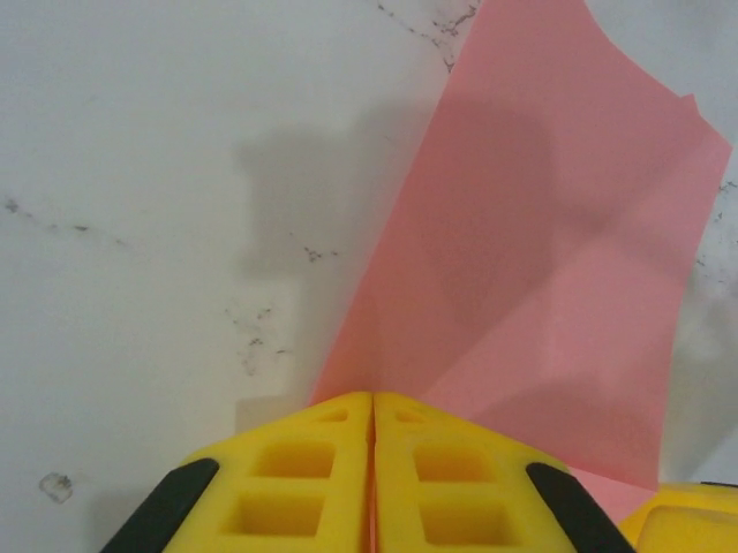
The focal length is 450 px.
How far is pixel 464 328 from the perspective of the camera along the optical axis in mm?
101

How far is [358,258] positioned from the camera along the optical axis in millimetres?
89

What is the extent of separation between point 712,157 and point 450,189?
0.095 m

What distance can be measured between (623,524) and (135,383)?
0.410 feet

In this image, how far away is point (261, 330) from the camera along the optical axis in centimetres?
8.3

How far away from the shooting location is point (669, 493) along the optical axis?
0.119 m

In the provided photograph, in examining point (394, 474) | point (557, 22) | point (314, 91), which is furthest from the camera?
point (557, 22)

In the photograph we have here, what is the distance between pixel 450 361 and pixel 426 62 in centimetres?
6.3

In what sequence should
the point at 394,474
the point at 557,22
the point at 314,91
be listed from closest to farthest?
1. the point at 394,474
2. the point at 314,91
3. the point at 557,22

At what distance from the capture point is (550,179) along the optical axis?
0.352 feet

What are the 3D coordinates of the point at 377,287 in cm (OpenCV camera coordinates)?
(0.2, 0.3, 9.1)

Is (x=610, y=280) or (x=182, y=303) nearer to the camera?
(x=182, y=303)

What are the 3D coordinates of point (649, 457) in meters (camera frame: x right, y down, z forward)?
(0.084, 0.054, 0.132)

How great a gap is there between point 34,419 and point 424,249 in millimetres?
74

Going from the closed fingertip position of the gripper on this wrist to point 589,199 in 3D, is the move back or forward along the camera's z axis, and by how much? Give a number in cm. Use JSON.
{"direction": "forward", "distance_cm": 1.8}

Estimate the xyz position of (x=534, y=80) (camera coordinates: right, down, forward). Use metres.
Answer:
(0.038, -0.045, 0.103)

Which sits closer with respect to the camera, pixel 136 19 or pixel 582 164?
pixel 136 19

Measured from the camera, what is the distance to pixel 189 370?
78 millimetres

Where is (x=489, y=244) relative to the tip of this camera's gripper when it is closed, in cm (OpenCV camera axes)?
(2.6, -3.6, 0.6)

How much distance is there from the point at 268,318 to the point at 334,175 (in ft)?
0.097

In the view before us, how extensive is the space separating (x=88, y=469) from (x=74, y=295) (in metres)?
0.029

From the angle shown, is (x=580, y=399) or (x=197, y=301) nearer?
(x=197, y=301)

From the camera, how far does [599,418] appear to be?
12.1cm

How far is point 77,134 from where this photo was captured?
68 mm

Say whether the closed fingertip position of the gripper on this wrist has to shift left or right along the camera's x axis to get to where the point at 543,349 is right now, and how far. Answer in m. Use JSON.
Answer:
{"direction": "right", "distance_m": 0.043}

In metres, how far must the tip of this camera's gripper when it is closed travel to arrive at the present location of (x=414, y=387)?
0.011

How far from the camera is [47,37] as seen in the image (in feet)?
0.216
